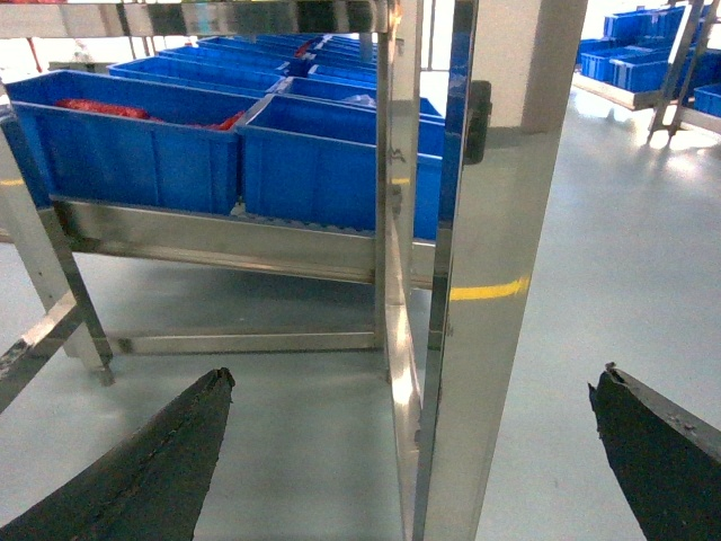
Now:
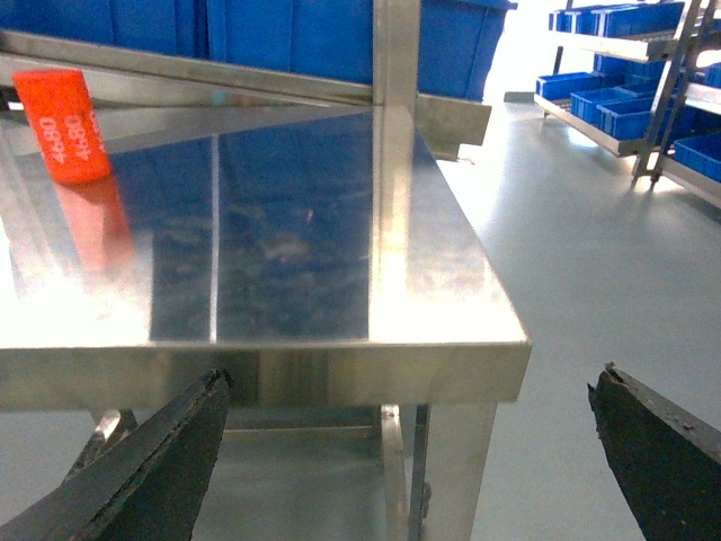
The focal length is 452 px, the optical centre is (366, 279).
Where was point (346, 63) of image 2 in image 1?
out of view
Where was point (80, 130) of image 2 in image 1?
out of view
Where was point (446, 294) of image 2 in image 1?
out of view
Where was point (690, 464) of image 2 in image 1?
on the gripper
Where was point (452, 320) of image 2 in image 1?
out of view
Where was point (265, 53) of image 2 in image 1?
out of view
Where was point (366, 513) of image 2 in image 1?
[368, 422]
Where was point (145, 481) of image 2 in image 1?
on the gripper
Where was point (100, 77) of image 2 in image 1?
out of view
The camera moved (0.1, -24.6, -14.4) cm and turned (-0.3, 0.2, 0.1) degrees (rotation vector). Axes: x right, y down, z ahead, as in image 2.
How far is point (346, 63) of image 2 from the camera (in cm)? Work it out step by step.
Match in image 1: out of view, so can't triangulate
Estimated depth ≈ 72.7 cm
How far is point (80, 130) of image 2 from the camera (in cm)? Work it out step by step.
Match in image 1: out of view, so can't triangulate
Estimated depth ≈ 36.4 cm
